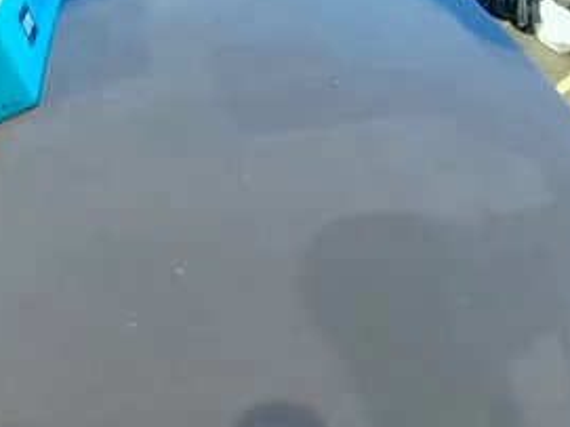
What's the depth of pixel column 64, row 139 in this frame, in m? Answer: 0.442 m.
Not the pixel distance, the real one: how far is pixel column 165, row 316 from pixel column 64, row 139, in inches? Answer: 9.9 in.
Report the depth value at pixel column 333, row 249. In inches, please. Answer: 14.1 in.
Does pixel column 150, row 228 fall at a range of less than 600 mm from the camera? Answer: Yes.
